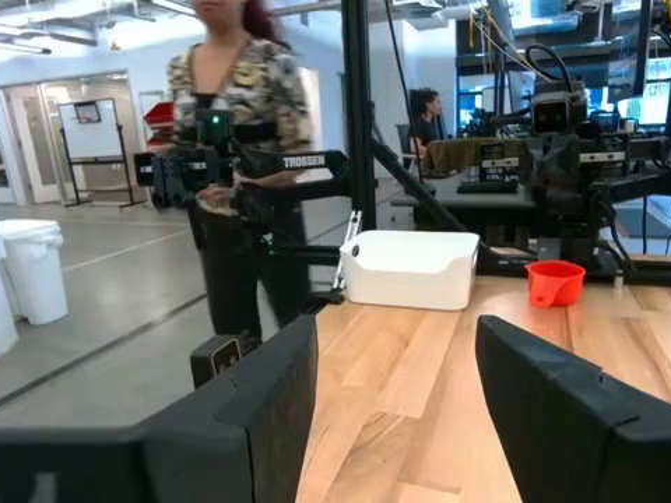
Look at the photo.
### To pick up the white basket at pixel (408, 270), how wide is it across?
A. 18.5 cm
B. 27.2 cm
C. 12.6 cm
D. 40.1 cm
A

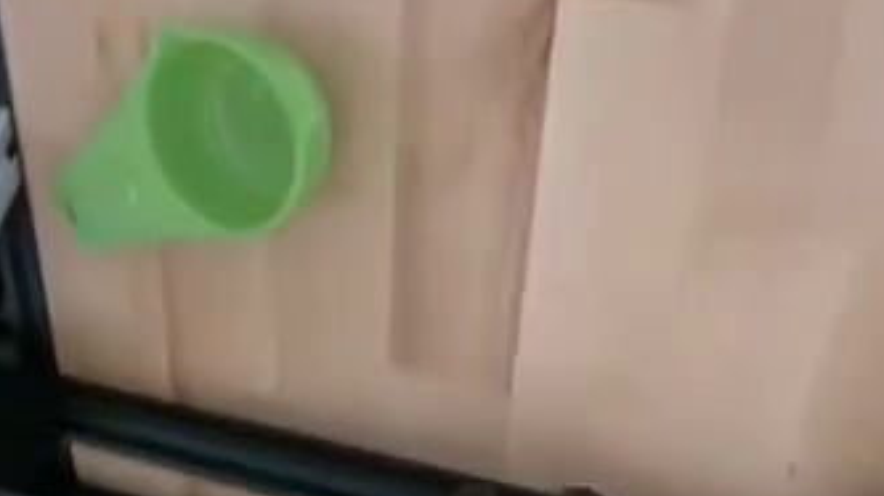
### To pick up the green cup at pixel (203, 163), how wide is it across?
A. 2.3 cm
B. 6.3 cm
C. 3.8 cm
B

